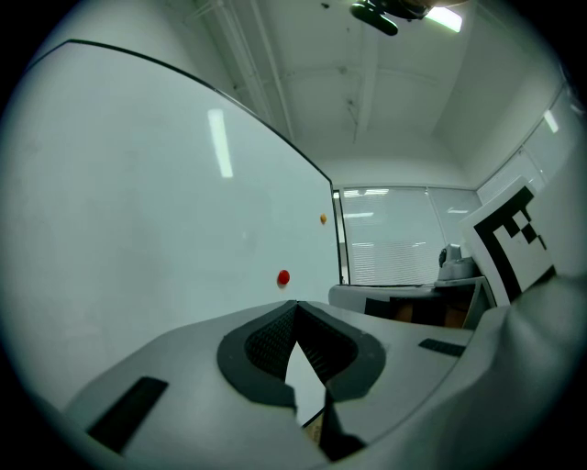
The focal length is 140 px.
What's the depth of the spot at (x=210, y=235) in this frame? -> 19.6 centimeters or so.
From the viewpoint of this shot, is the spot at (x=328, y=117) under 100 centimeters away? True or false? -> False
Which of the spot at (x=358, y=297) and the spot at (x=265, y=221) is the camera farther from? -> It's the spot at (x=265, y=221).
Looking at this photo, what's the depth of the spot at (x=368, y=310)? -> Roughly 8.7 centimeters.
Determine whether the spot at (x=405, y=124) or the spot at (x=236, y=163) is closer to the camera. -> The spot at (x=236, y=163) is the nearer one.
